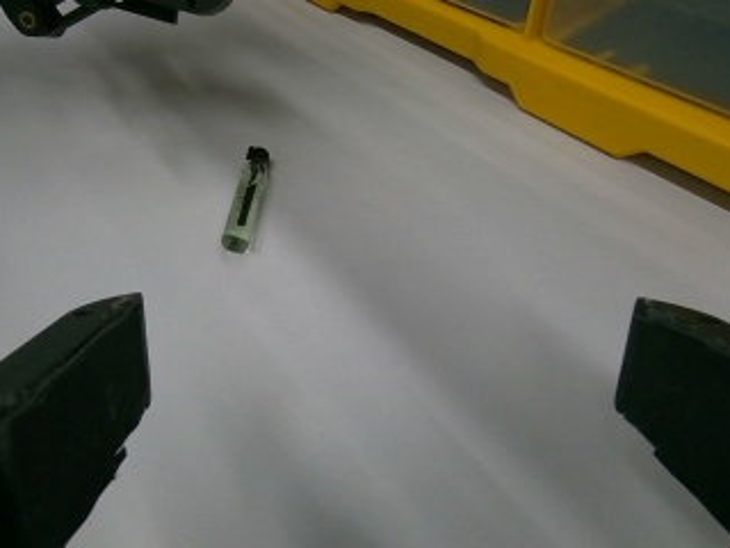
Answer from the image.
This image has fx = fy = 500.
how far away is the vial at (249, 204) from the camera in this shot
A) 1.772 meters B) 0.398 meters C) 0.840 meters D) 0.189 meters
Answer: D)
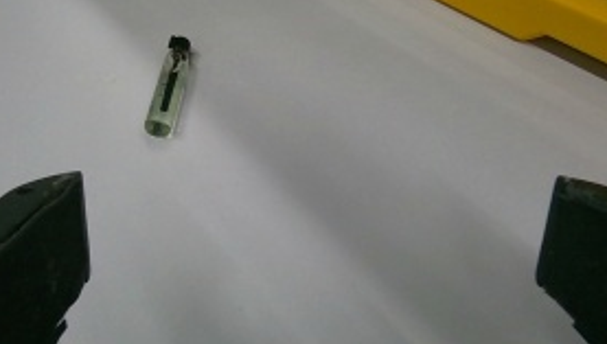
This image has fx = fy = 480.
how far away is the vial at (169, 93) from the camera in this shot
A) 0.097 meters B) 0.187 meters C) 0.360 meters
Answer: B)
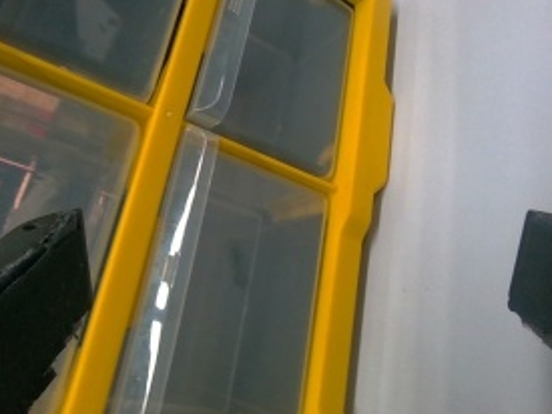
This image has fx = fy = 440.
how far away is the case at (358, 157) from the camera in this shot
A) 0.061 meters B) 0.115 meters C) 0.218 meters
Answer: C)
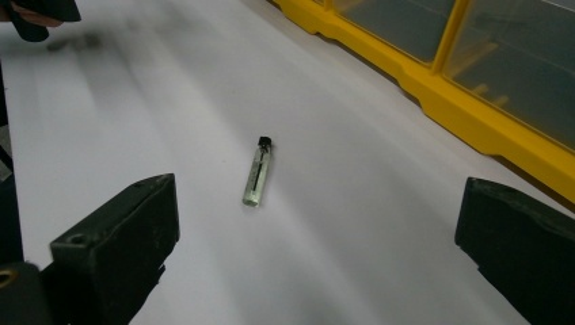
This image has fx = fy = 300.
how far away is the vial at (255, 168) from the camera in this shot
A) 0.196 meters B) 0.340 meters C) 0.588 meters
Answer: A)
